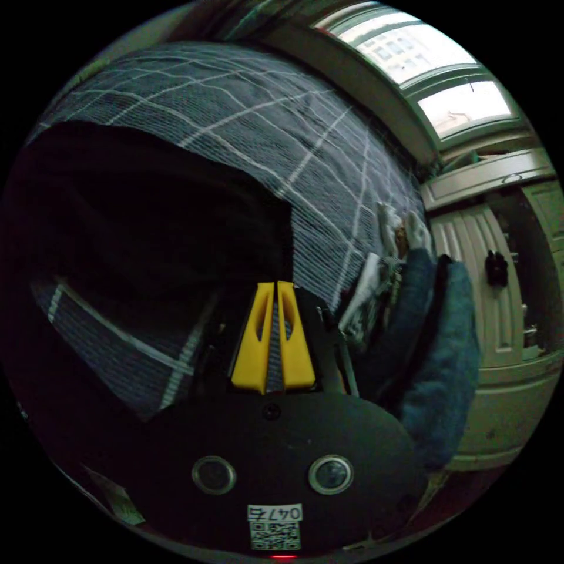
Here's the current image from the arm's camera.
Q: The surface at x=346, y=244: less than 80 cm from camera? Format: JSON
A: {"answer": true}
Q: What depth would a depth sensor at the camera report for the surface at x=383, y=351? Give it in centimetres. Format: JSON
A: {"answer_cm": 17}
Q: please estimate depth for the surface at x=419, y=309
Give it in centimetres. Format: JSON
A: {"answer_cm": 18}
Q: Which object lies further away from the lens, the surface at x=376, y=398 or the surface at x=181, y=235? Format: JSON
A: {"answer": "surface at x=181, y=235"}
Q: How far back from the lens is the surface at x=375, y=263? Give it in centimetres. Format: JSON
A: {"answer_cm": 34}
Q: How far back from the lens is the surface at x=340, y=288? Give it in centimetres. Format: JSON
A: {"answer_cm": 33}
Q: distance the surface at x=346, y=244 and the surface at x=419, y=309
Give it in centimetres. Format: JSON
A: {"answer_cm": 22}
